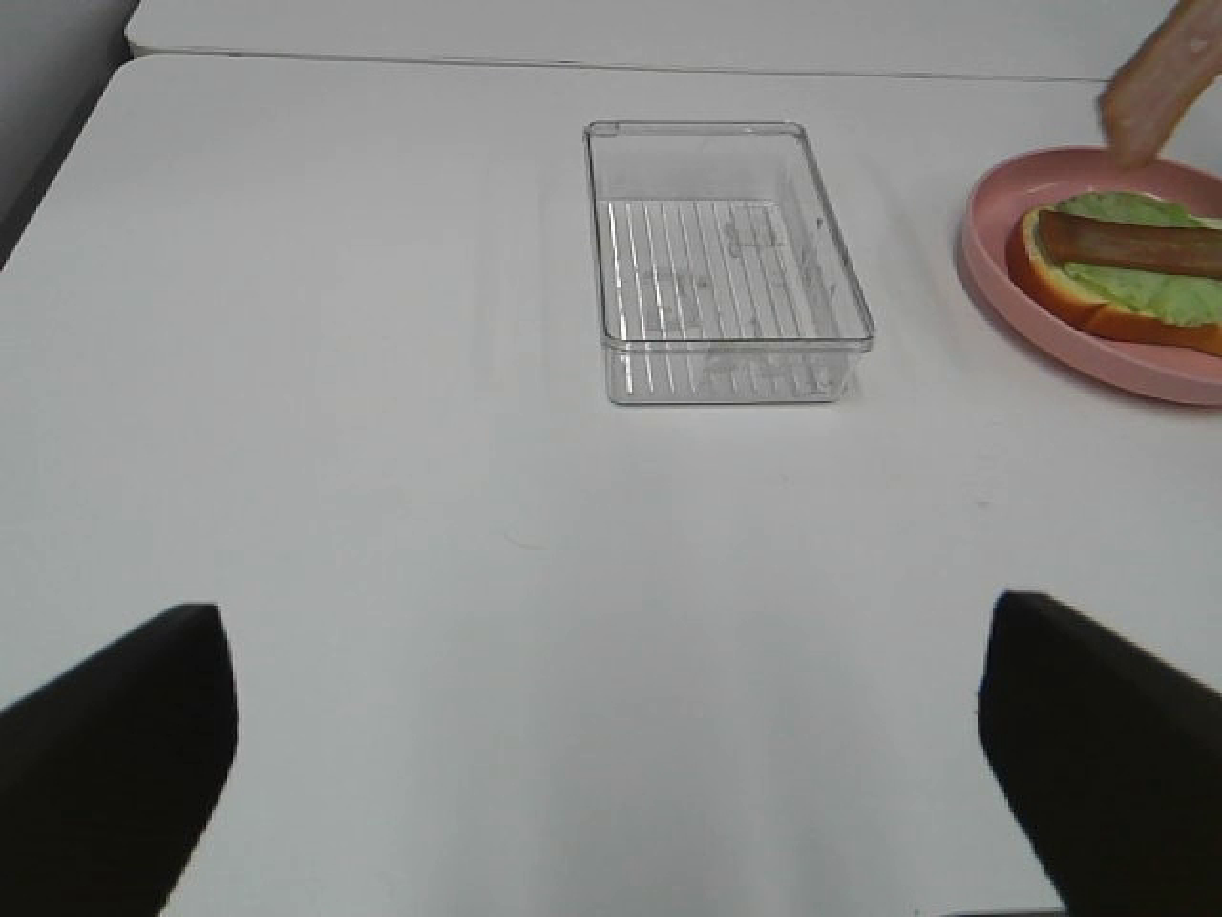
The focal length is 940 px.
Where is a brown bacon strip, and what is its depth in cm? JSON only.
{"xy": [1152, 90], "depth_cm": 43.6}
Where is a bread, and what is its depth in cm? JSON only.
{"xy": [1072, 300], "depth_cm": 50.6}
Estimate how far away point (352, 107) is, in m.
0.632
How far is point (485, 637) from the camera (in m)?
0.384
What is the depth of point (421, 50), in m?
0.686
